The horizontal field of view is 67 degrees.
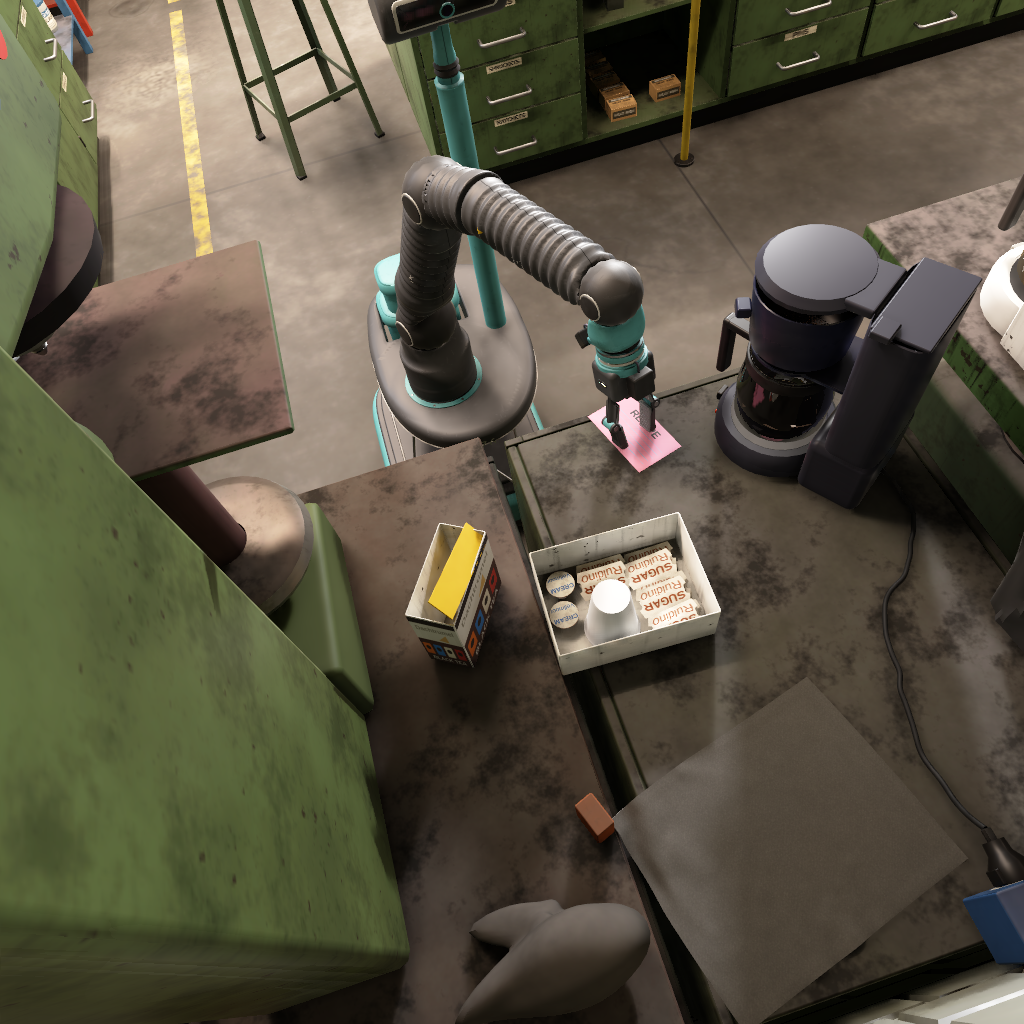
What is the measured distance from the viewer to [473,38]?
221.5cm

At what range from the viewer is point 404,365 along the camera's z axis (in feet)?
5.361

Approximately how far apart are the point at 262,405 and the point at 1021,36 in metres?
3.388

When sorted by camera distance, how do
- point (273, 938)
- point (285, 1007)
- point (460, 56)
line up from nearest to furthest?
point (273, 938) < point (285, 1007) < point (460, 56)

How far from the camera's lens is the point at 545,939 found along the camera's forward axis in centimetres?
73.4

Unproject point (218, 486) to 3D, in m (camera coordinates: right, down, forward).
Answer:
(-0.358, -0.031, 0.942)

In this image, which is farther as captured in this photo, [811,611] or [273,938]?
[811,611]

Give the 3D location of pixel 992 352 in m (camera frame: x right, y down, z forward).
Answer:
(0.580, -0.193, 0.931)

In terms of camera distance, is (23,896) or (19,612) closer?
(23,896)

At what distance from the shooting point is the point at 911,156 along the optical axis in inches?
99.58

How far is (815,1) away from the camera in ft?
7.943

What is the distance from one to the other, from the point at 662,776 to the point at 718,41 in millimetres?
2490

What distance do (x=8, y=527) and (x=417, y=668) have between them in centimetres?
67.7

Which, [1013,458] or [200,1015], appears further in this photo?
[1013,458]

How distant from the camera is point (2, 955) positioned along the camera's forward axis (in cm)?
29.2

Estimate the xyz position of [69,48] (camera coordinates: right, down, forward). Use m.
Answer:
(-1.877, -1.966, 3.273)

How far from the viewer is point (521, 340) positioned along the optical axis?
176.5cm

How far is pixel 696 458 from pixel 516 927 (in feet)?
2.128

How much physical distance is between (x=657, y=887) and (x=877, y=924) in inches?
8.73

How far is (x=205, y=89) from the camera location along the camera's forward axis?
3.284 meters

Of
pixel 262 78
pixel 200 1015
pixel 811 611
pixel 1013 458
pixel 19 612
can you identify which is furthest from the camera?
pixel 262 78

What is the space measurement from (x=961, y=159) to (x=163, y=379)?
8.975 ft

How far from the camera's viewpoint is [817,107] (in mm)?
2719
